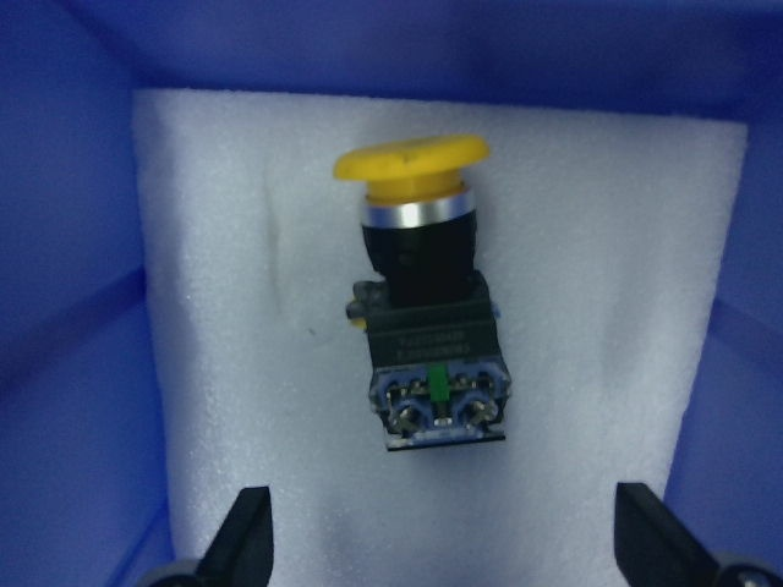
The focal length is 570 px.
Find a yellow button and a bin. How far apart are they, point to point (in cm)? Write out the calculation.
Yellow button: at (417, 170), depth ≈ 13.6 cm
Bin: at (82, 464), depth ≈ 15.0 cm
Offset in the image plane ≈ 11.6 cm
Depth offset = 15.0 − 13.6 = 1.4 cm
Distance = √(offset in the image plane² + depth offset²) = √(11.6² + 1.4²) = 11.7 cm
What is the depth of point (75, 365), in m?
0.146
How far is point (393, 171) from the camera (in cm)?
13.7
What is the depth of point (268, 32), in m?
0.134
